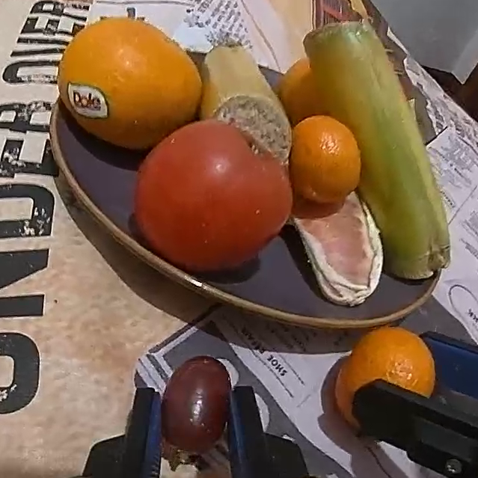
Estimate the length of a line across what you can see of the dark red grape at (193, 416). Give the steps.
Real size ≈ 2.8 cm
Opposite edges: (189, 453), (201, 355)
Apparent size = √((201 − 189)² + (453 − 355)²) = 99 px
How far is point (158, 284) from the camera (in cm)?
16.6
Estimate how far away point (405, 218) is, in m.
0.174
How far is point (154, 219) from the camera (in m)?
0.134
